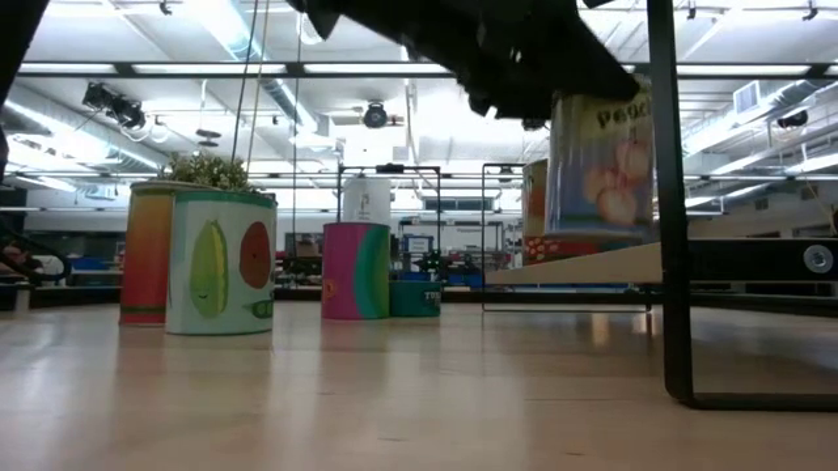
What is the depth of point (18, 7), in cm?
36.9
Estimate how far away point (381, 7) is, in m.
0.278
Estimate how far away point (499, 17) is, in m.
0.202
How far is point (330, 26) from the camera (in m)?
0.310
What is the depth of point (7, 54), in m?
0.375
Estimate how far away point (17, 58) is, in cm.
38.2
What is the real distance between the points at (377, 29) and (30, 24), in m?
0.332
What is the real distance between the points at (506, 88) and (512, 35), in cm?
14.0
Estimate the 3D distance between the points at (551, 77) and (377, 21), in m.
0.126
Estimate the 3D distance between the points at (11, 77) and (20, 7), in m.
0.062
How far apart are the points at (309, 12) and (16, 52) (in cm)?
30.3
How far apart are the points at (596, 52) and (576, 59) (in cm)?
1.2
